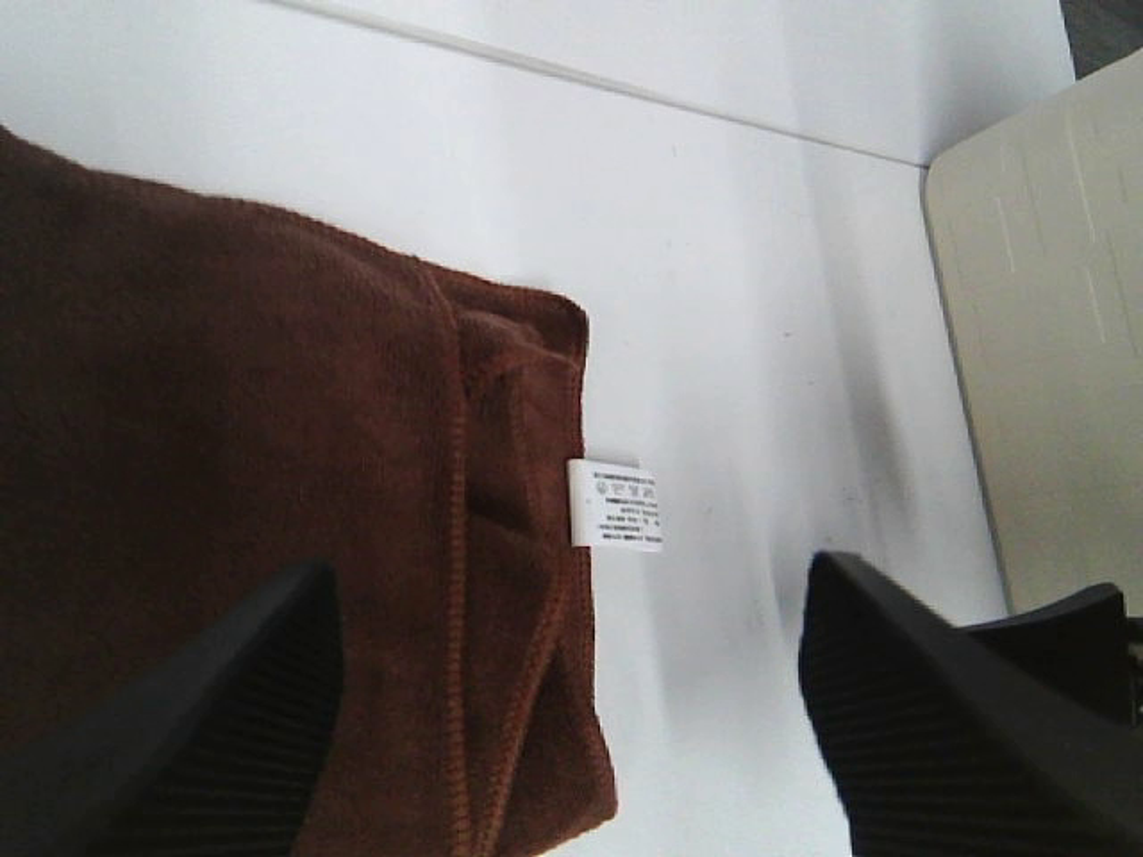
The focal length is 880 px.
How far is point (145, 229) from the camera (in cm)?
19.9
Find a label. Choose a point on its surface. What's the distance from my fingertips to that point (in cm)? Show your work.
Where the fingertips would meet: at (567, 621), depth ≈ 12.1 cm
Label: at (617, 506), depth ≈ 26.0 cm
Ahead = object depth - fingertip depth = 26.0 - 12.1 = 13.9 cm
Right of the fingertips ≈ 1.5 cm
Down from the fingertips ≈ 0.3 cm
Distance = √(ahead² + right² + down²) = √(13.9² + 1.5² + 0.3²) = 14.0 cm
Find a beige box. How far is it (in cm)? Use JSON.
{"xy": [1054, 322], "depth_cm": 37.1}
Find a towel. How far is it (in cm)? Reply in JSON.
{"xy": [234, 411], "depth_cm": 19.7}
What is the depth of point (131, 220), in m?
0.198
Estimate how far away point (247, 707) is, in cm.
8.9
